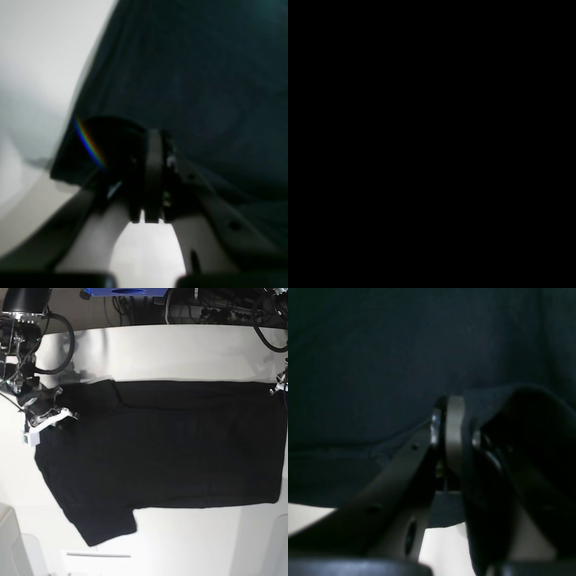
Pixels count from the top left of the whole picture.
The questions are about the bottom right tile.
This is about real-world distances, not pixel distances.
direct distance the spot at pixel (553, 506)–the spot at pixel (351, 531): 2.0 in
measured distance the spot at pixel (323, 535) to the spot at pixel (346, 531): 0.2 in
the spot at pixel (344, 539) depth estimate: 2.0 in
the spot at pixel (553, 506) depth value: 2.2 in
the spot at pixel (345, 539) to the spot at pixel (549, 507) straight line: 2.0 in
